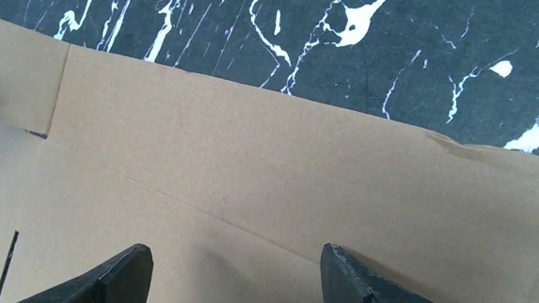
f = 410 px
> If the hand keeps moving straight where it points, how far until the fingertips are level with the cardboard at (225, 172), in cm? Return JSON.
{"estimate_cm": 4.6}
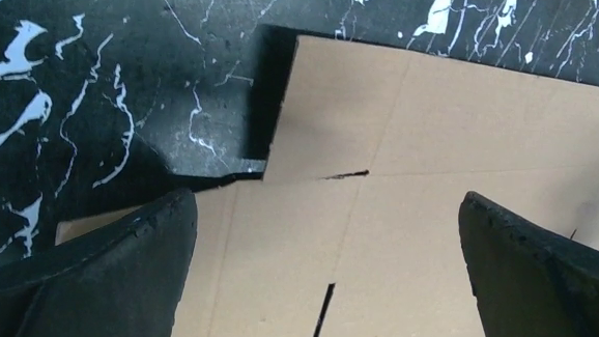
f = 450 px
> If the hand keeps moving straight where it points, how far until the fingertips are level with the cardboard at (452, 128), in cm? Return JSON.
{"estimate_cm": 6.8}
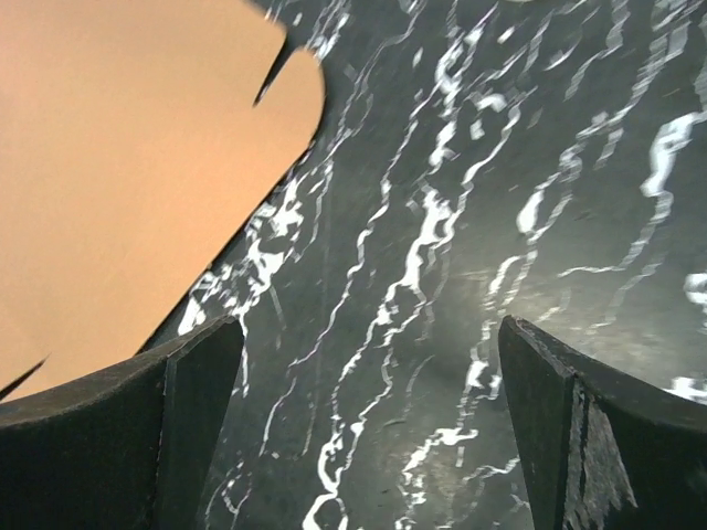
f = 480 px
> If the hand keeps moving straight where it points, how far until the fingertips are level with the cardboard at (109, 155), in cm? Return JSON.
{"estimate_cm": 23.3}
